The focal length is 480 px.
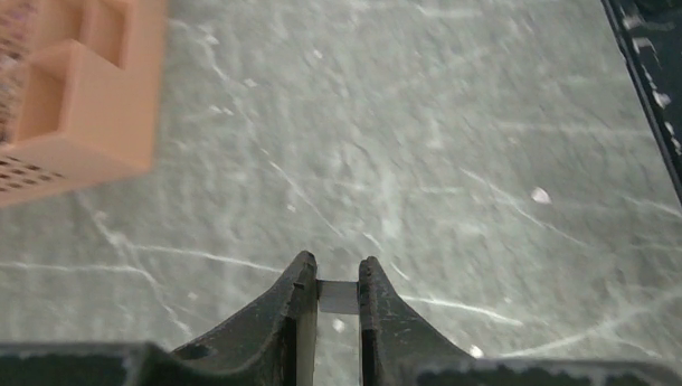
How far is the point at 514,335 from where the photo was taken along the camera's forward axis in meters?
0.286

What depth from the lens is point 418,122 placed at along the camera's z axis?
35.4 cm

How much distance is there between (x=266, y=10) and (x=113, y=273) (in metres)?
0.275

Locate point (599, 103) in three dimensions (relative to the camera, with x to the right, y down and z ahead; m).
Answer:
(0.167, -0.058, 0.304)

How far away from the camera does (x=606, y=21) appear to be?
0.318 m

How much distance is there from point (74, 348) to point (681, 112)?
34.0 cm

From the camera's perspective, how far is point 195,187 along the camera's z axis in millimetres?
423

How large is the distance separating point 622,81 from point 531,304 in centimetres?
15.5

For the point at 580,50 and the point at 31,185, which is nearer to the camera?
the point at 580,50

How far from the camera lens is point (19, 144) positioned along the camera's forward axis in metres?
0.395

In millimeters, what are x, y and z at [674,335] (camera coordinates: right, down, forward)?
(183, 78, 252)

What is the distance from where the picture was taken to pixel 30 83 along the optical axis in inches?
16.63

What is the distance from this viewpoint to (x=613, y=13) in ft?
1.040

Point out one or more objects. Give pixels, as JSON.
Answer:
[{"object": "staple strip", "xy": [339, 295]}]

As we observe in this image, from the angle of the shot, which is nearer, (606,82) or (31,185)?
(606,82)

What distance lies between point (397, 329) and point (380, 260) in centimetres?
24.9

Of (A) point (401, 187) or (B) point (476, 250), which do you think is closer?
(B) point (476, 250)

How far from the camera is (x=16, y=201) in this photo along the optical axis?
0.517 m
